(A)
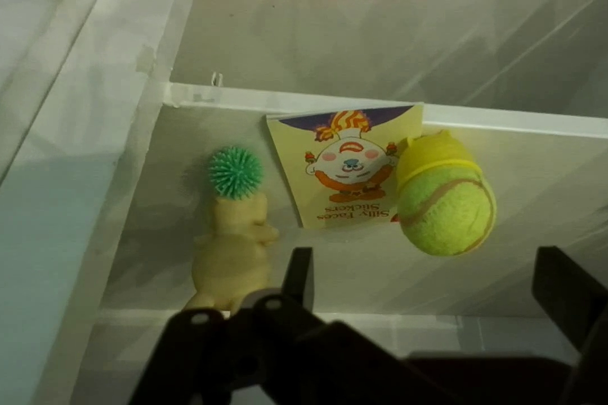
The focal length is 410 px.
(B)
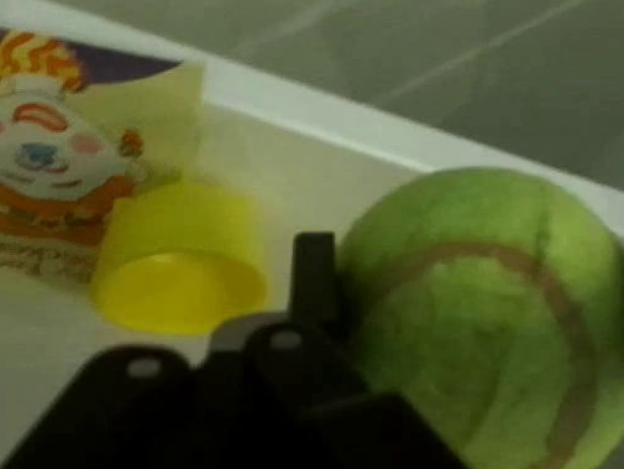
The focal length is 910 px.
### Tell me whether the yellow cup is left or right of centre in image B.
Left.

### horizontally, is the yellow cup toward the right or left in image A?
Right.

